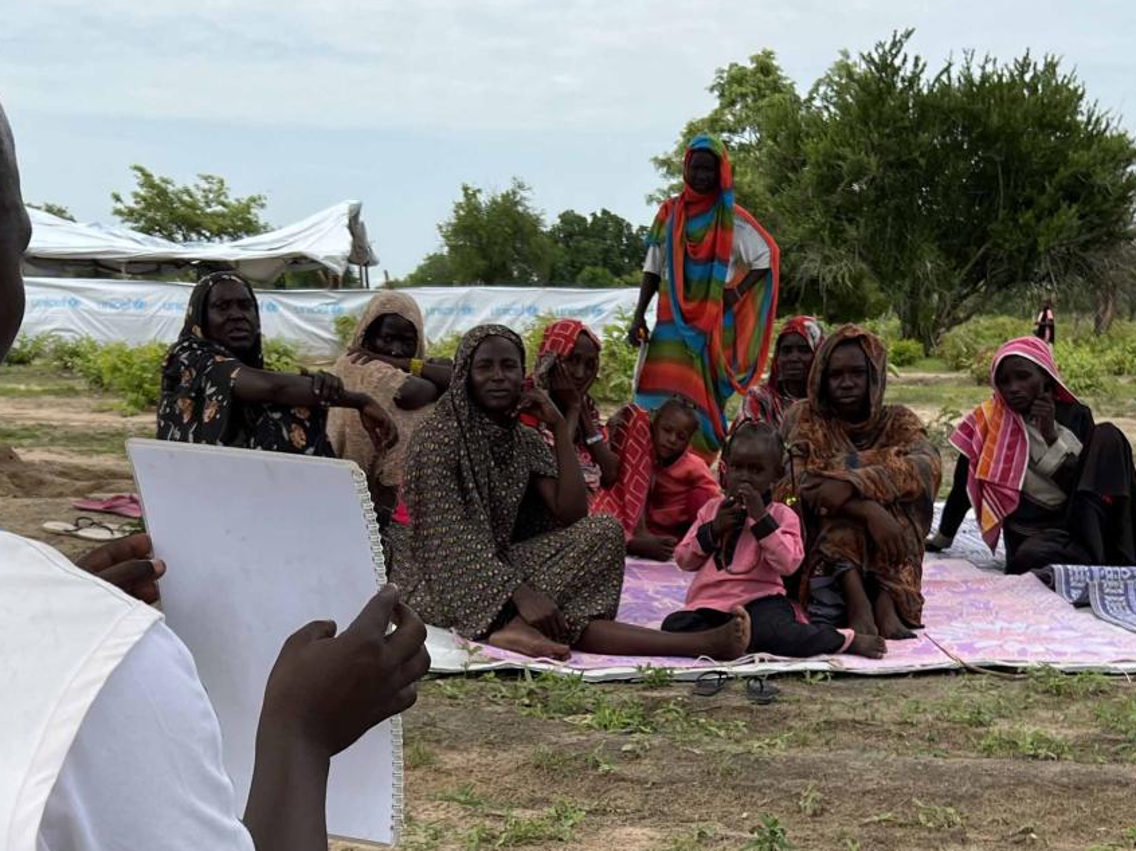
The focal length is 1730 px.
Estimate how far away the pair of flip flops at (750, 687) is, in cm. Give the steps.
Edges: (692, 684), (780, 692)
Actual size ≈ 28.1 cm
Size in the image = √((780 - 692)² + (692 - 684)²) = 88 px
Depth = focal length × actual size / size in the image = 1730 × 28.1 / 88 = 552.4 cm
